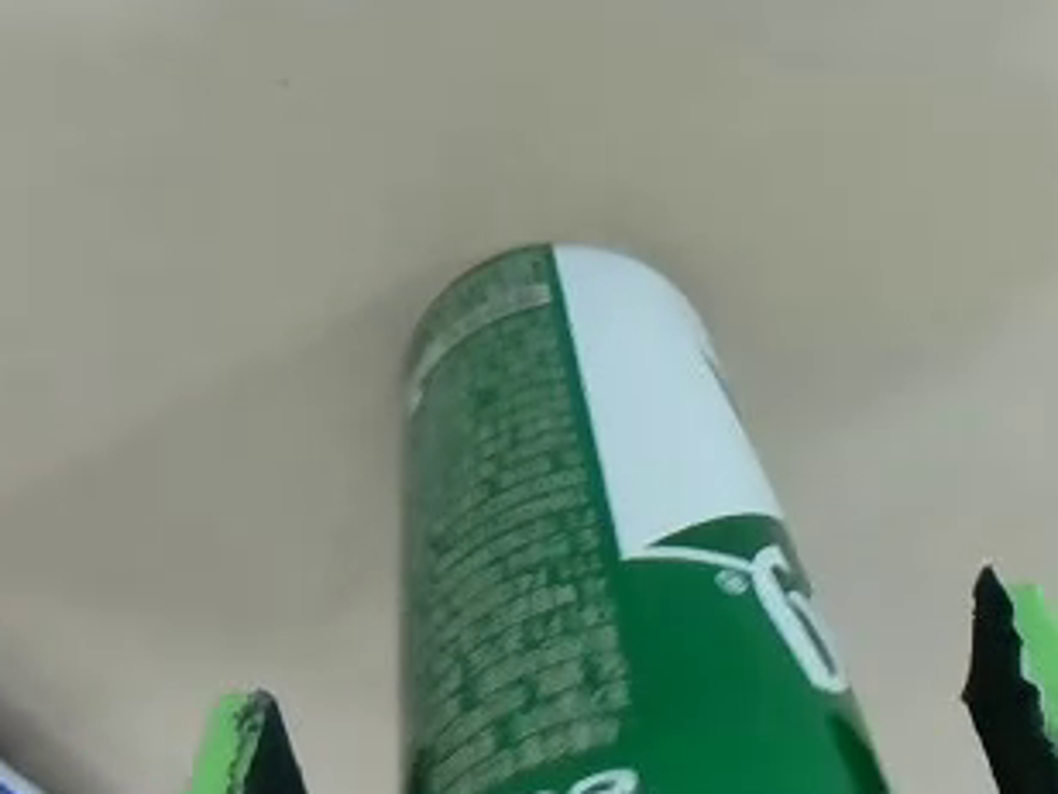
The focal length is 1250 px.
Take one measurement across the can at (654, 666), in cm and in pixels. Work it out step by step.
Actual span: about 4.4 cm
Endpoints: (402, 689), (840, 650)
Span in the image = sqrt((840 - 402)^2 + (689 - 650)^2) = 440 px
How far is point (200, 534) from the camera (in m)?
0.22
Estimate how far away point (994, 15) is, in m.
0.19
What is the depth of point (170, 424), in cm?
20.9
